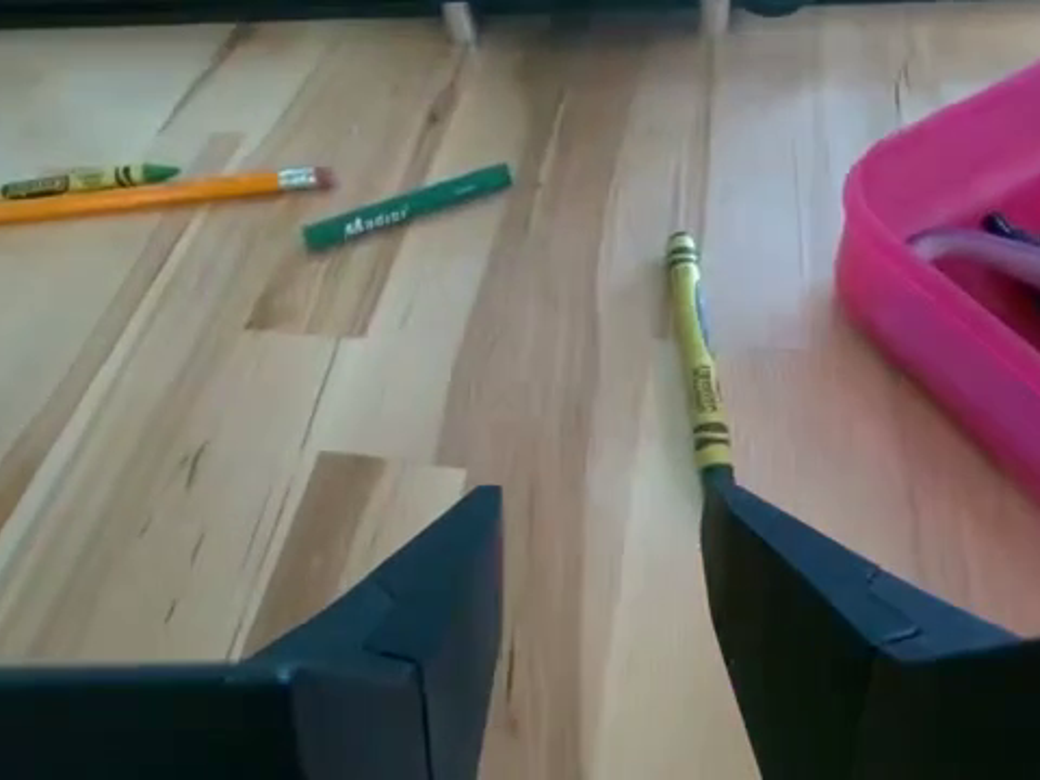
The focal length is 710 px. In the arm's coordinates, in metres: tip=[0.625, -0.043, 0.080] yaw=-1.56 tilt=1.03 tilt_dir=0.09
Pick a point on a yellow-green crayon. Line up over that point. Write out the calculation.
Yellow-green crayon: pixel (696, 380)
Where the gripper would land: (616, 648)
Error right in the picture ≈ 0.028 m
Error up in the picture ≈ 0.069 m
Picture right, in the arm's axes = (cos(yaw), sin(yaw)) = (cos(-1.56), sin(-1.56)) = (0.011, -1.000)
Picture up, in the arm's axes = (-sin(yaw), cos(yaw)) = (1.000, 0.011)
Move = error right × picture right + error up × picture up = 0.028 × (0.011, -1.000) + 0.069 × (1.000, 0.011) = (0.069, -0.027) m
New position = tip + move = (0.625, -0.043) + (0.069, -0.027) = (0.694, -0.070) m
Length of the move = √(0.069² + (-0.027)²) = 0.074 m
Lined up already (within 0.02 m)? 0.074 ≥ 0.02, so no
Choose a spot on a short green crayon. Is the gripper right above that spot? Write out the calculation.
Short green crayon: pixel (66, 185)
Where the gripper would land: (616, 648)
Error right in the picture ≈ -0.203 m
Error up in the picture ≈ 0.185 m
Picture right, in the arm's axes = (cos(yaw), sin(yaw)) = (cos(-1.56), sin(-1.56)) = (0.011, -1.000)
Picture up, in the arm's axes = (-sin(yaw), cos(yaw)) = (1.000, 0.011)
Move = error right × picture right + error up × picture up = -0.203 × (0.011, -1.000) + 0.185 × (1.000, 0.011) = (0.183, 0.205) m
New position = tip + move = (0.625, -0.043) + (0.183, 0.205) = (0.808, 0.162) m
Length of the move = √(0.183² + 0.205²) = 0.275 m
Lined up (within 0.02 m)? 0.275 ≥ 0.02, so no
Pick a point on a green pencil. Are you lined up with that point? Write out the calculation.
Green pencil: pixel (408, 209)
Where the gripper would land: (616, 648)
Error right in the picture ≈ -0.059 m
Error up in the picture ≈ 0.149 m
Picture right, in the arm's axes = (cos(yaw), sin(yaw)) = (cos(-1.56), sin(-1.56)) = (0.011, -1.000)
Picture up, in the arm's axes = (-sin(yaw), cos(yaw)) = (1.000, 0.011)
Move = error right × picture right + error up × picture up = -0.059 × (0.011, -1.000) + 0.149 × (1.000, 0.011) = (0.148, 0.061) m
New position = tip + move = (0.625, -0.043) + (0.148, 0.061) = (0.773, 0.018) m
Length of the move = √(0.148² + 0.061²) = 0.160 m
Lined up (within 0.02 m)? 0.160 ≥ 0.02, so no
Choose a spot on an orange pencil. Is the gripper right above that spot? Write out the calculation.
Orange pencil: pixel (109, 200)
Where the gripper would land: (616, 648)
Error right in the picture ≈ -0.182 m
Error up in the picture ≈ 0.174 m
Picture right, in the arm's axes = (cos(yaw), sin(yaw)) = (cos(-1.56), sin(-1.56)) = (0.011, -1.000)
Picture up, in the arm's axes = (-sin(yaw), cos(yaw)) = (1.000, 0.011)
Move = error right × picture right + error up × picture up = -0.182 × (0.011, -1.000) + 0.174 × (1.000, 0.011) = (0.172, 0.184) m
New position = tip + move = (0.625, -0.043) + (0.172, 0.184) = (0.797, 0.141) m
Length of the move = √(0.172² + 0.184²) = 0.252 m
Lined up (within 0.02 m)? 0.252 ≥ 0.02, so no
